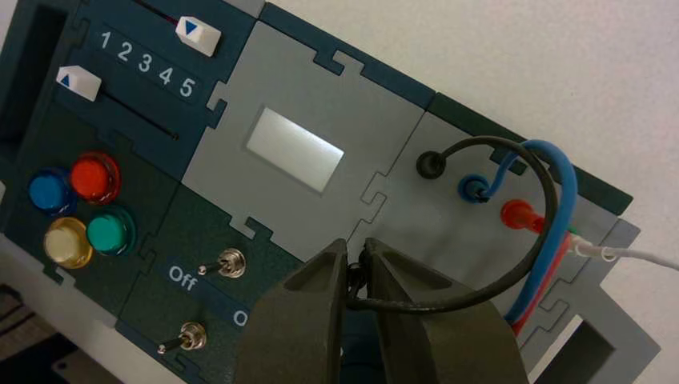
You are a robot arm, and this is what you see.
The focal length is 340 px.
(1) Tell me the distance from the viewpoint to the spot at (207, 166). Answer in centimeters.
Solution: 19.1 cm
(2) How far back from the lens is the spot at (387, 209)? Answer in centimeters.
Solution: 17.2 cm
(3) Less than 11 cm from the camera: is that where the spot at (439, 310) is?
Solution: yes
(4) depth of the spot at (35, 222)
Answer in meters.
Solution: 0.219 m
